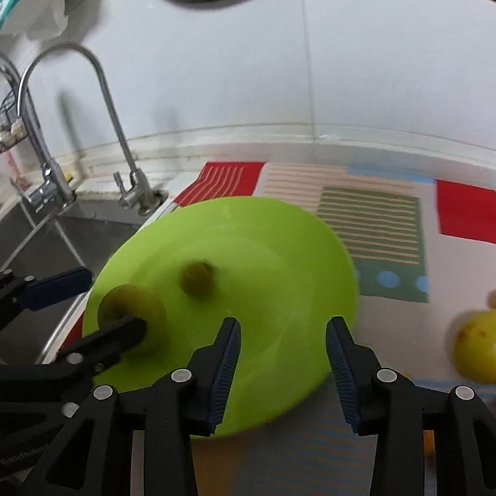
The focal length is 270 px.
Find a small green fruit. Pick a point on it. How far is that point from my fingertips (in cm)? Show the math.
Where the fingertips would meet: at (285, 325), depth ~ 12.9 cm
Small green fruit: at (197, 276), depth ~ 20.6 cm
Ahead = object depth - fingertip depth = 20.6 - 12.9 = 7.7 cm
Right of the fingertips ~ -6.9 cm
Down from the fingertips ~ -1.6 cm
Straight-line distance = sqrt(ahead**2 + right**2 + down**2) = sqrt(7.7**2 + (-6.9)**2 + (-1.6)**2) = 10.5 cm
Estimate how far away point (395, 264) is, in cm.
21.3
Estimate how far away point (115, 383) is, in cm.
14.1
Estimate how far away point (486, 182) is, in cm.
25.5
